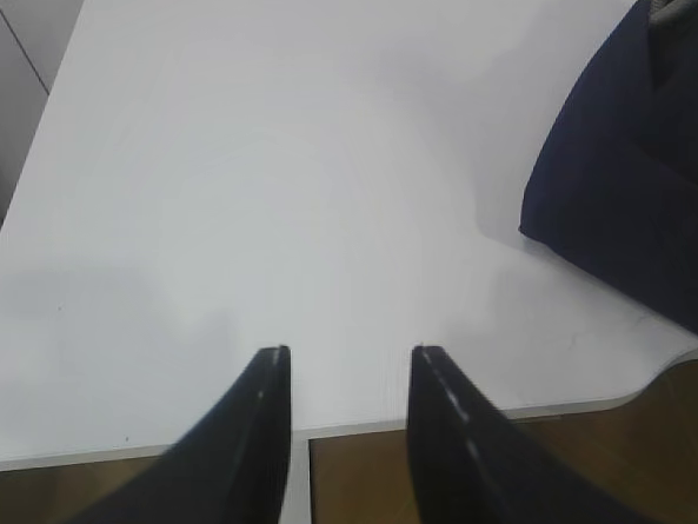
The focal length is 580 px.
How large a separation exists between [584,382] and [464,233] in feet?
0.405

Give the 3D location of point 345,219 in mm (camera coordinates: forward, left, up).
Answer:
(421, 3, 31)

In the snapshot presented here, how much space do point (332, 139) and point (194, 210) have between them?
12.5 centimetres

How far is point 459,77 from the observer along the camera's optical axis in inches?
19.91

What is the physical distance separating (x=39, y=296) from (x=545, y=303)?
0.336 meters

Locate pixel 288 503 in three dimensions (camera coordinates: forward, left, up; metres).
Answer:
(1.063, 0.108, -0.431)

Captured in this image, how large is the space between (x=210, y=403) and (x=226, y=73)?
1.019ft

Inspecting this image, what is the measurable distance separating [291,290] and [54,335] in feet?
0.506

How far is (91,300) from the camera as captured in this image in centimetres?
39.0

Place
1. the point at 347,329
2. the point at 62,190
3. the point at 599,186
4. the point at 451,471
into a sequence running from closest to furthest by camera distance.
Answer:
the point at 451,471 < the point at 599,186 < the point at 347,329 < the point at 62,190

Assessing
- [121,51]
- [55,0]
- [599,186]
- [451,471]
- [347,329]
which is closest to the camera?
[451,471]

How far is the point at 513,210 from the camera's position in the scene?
419mm

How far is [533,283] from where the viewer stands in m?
0.385

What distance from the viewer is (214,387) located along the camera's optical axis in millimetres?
353

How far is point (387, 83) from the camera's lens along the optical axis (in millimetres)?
506

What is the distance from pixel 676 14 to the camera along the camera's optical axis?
0.277m

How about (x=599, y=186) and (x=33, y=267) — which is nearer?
(x=599, y=186)

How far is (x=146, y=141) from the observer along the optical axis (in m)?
0.475

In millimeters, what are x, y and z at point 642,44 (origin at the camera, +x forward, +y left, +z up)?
(287, -145, 108)

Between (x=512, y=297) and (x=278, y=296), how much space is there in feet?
0.504

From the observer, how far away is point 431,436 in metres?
0.097

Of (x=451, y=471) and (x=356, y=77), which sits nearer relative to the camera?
(x=451, y=471)

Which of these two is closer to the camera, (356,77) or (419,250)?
(419,250)
